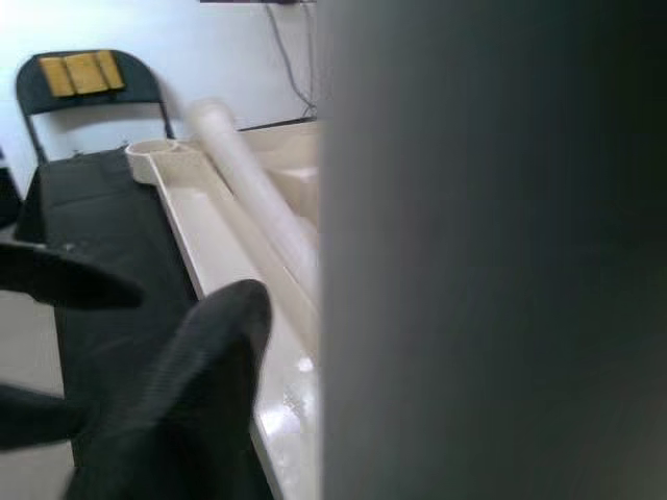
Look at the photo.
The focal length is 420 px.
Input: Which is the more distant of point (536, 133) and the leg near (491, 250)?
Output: Point (536, 133).
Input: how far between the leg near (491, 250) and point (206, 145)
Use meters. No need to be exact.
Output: 0.46 meters.
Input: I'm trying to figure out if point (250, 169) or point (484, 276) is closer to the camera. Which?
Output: Point (484, 276).
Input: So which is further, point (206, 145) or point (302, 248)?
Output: Point (206, 145).
